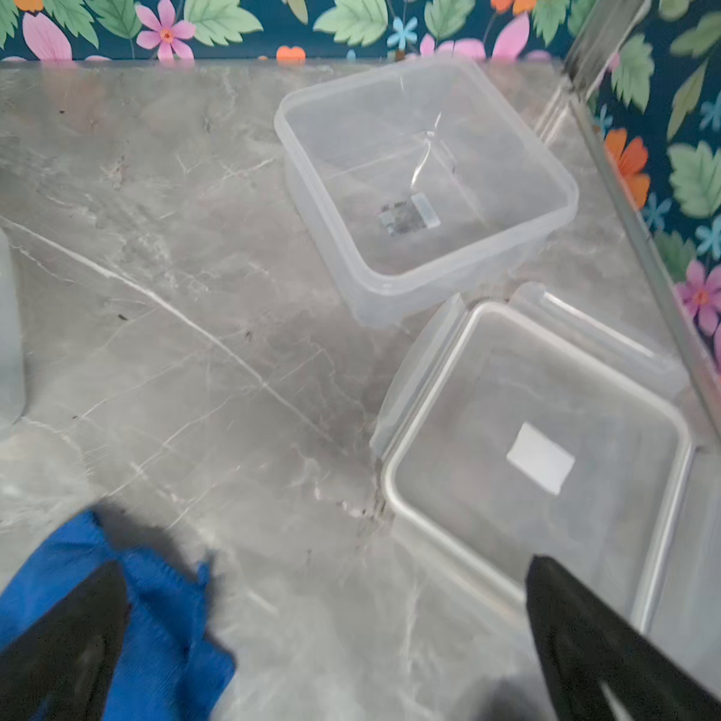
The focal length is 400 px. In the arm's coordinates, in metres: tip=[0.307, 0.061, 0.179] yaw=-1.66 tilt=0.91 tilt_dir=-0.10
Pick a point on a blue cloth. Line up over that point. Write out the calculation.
Blue cloth: at (175, 672)
Spot straight below the gripper: (312, 568)
Gap right in the picture: about -0.073 m
Gap up in the picture: about -0.047 m
Picture right, in the arm's axes = (cos(yaw), sin(yaw)) = (cos(-1.66), sin(-1.66)) = (-0.089, -0.996)
Picture up, in the arm's axes = (-sin(yaw), cos(yaw)) = (0.996, -0.089)
Move = gap right * picture right + gap up * picture up = -0.073 * (-0.089, -0.996) + (-0.047) * (0.996, -0.089) = (-0.040, 0.077) m
New position = tip + move = (0.307, 0.061) + (-0.040, 0.077) = (0.267, 0.138) m
Length of the move = sqrt((-0.040)^2 + 0.077^2) = 0.087 m
Lined up before the move (within 0.02 m)? 0.087 >= 0.02, so no
